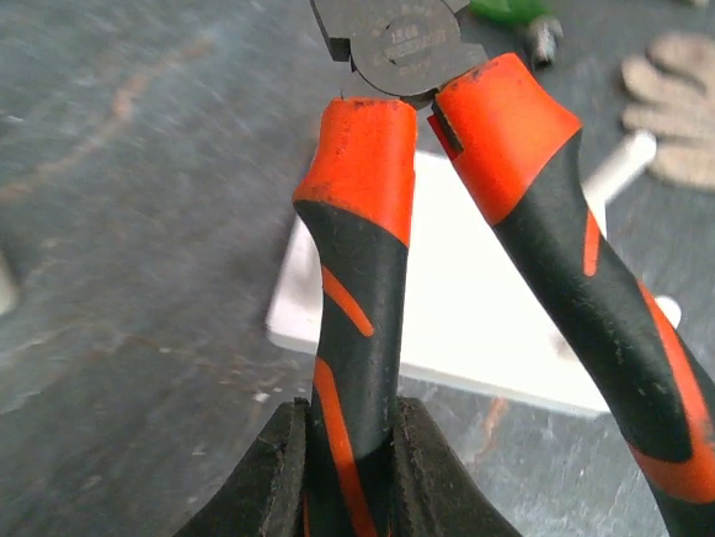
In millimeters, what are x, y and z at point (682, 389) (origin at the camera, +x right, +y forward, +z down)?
(52, 75, 19)

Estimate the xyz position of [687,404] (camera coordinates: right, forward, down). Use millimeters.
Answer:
(52, 75, 22)

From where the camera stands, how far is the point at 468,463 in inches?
8.10

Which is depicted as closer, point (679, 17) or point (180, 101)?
point (180, 101)

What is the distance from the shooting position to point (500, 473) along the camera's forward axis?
0.206 meters

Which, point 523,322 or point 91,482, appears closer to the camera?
point 91,482

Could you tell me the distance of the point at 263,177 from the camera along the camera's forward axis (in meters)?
0.266

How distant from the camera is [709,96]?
0.342 meters

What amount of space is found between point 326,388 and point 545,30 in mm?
347

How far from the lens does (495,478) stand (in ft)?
0.671

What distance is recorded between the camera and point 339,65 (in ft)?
1.037

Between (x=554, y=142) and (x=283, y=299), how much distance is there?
15.8cm

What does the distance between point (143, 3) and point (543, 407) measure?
0.350 metres

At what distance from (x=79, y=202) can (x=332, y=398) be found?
8.80 inches

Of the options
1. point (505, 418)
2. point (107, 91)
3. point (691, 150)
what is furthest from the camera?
point (691, 150)

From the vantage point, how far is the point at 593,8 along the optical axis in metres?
0.385

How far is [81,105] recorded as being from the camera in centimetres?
27.6

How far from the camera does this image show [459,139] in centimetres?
8.6

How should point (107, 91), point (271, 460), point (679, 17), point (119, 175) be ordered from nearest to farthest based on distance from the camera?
1. point (271, 460)
2. point (119, 175)
3. point (107, 91)
4. point (679, 17)

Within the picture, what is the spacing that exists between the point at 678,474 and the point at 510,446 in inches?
5.67

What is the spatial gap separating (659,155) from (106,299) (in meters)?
0.332

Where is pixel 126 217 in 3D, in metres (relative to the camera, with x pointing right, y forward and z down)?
(-0.118, 0.244, -0.026)

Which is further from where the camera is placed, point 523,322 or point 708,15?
point 708,15
